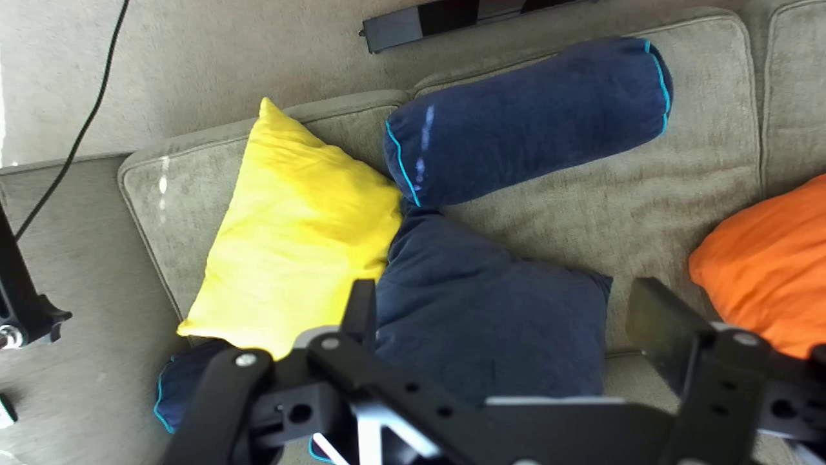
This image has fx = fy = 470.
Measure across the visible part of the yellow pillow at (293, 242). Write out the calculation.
Actual span ≈ 28.5 cm
Opposite edges: (224, 217), (379, 274)
Apparent span = √((379 − 224)² + (274 − 217)²) = 165 px
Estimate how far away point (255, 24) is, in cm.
122.7
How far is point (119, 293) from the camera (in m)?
0.878
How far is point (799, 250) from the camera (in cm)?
70.4
